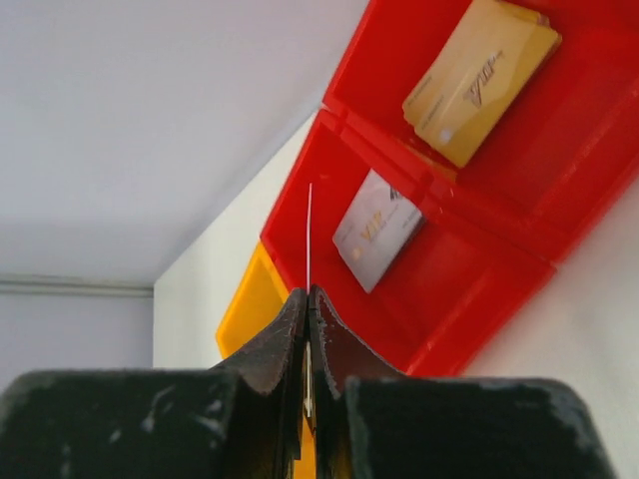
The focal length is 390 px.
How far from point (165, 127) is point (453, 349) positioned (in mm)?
382

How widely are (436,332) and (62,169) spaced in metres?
0.488

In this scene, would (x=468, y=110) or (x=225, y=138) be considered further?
(x=225, y=138)

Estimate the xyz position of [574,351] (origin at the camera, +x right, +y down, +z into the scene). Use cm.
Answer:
(13.2, 5.6, 20.0)

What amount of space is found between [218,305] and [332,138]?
373 millimetres

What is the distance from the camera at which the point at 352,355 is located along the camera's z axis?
3.35 inches

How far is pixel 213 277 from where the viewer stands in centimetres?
60.9

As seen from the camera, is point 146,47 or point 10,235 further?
point 10,235

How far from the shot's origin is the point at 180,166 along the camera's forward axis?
1.668 feet

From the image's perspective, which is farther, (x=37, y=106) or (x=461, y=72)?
(x=37, y=106)

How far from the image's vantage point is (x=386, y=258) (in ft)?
0.944

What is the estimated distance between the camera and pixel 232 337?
370mm

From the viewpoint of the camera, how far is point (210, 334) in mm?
588

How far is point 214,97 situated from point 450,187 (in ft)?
1.014

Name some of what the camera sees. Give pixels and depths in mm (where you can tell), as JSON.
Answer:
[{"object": "red bin", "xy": [479, 269]}, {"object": "thin pale credit card", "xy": [309, 235]}, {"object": "grey-white card", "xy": [379, 230], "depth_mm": 297}, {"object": "tan-yellow card", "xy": [481, 78], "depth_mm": 237}]

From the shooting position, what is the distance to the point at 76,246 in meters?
0.686

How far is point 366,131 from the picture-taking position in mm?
232

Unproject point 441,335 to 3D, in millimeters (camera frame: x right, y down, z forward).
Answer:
(66, 50, 211)
